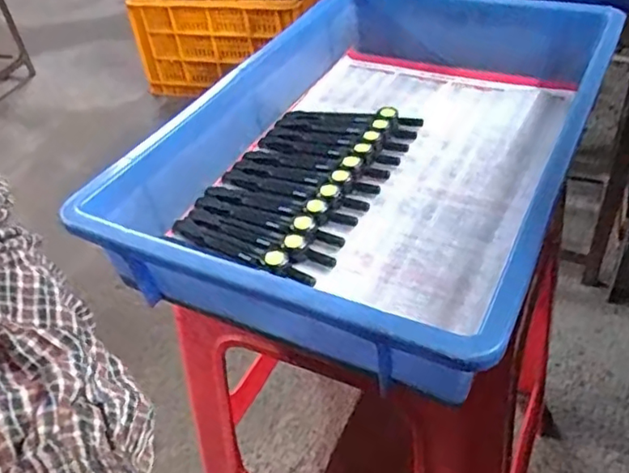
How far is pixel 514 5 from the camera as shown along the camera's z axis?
0.560 m

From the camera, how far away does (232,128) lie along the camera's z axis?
54.6cm

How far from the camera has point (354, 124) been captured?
55.8 cm

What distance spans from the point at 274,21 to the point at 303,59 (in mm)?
1023

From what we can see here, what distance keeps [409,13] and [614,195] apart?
0.679 m

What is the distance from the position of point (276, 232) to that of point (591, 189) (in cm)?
89.4

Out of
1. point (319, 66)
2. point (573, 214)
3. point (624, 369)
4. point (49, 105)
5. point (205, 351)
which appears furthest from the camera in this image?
point (49, 105)

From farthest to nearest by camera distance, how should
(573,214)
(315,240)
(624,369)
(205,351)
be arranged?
(573,214) > (624,369) > (205,351) > (315,240)

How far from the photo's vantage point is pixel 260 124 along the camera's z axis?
0.562m

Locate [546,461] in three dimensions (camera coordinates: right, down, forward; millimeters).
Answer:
(316, 305, 794)

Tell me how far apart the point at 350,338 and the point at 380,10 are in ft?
1.565

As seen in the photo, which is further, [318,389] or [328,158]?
[318,389]

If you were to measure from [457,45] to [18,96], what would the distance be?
1806 mm

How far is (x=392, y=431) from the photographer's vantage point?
0.838 metres

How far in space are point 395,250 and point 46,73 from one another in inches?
76.78

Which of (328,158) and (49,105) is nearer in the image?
(328,158)

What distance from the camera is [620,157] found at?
1.059 meters

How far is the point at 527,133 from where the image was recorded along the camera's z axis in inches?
20.13

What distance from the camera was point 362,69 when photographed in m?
0.664

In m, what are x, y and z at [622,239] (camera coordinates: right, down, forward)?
(0.534, 0.005, 1.013)

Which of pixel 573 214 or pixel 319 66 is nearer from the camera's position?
pixel 319 66

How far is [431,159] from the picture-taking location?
51.2cm

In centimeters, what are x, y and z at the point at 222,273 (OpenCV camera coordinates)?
(-5.2, 2.1, 33.3)
